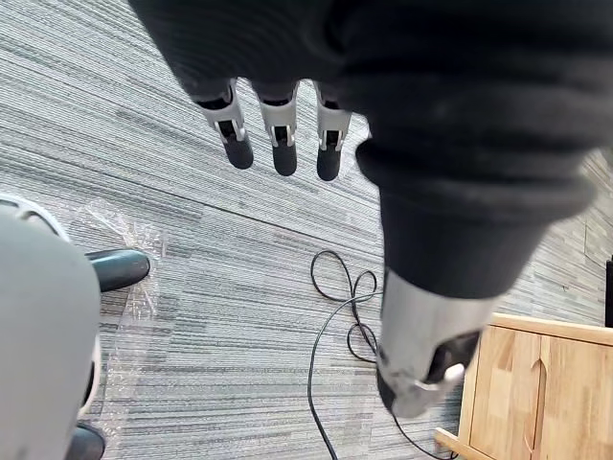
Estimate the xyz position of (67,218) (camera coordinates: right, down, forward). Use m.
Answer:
(-0.422, -0.036, 0.494)

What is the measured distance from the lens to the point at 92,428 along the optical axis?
0.490 meters

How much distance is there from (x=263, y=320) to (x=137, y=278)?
27.0 cm

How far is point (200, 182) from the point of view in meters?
0.602

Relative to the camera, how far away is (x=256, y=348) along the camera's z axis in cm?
64.2

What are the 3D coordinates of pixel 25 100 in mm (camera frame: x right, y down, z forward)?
(-486, -233, 478)

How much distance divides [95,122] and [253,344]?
52.9cm

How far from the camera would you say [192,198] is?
59.1cm

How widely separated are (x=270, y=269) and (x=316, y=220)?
17.3 centimetres

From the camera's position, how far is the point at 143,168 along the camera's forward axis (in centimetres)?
55.2

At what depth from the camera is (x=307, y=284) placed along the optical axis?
71.7 cm

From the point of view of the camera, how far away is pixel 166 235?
565 mm

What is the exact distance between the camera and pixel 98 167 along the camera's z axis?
52.0 centimetres

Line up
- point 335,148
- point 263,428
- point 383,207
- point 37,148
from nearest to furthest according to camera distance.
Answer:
point 383,207 < point 335,148 < point 37,148 < point 263,428

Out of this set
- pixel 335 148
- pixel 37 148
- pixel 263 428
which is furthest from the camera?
pixel 263 428

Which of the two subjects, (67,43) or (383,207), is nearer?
(383,207)

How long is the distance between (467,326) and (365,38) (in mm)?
60

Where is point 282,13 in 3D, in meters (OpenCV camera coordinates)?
(-0.006, -0.042, 0.053)

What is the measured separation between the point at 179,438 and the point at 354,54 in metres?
0.706

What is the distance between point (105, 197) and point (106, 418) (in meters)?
0.387

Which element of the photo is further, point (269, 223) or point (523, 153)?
point (269, 223)

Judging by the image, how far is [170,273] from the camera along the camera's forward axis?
564mm

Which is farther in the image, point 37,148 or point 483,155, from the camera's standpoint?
point 37,148
